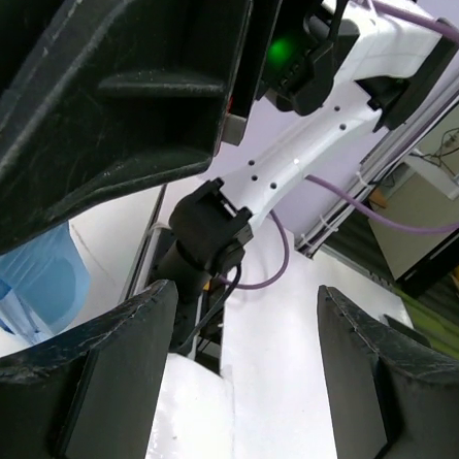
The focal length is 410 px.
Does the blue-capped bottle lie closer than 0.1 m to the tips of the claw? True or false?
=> True.
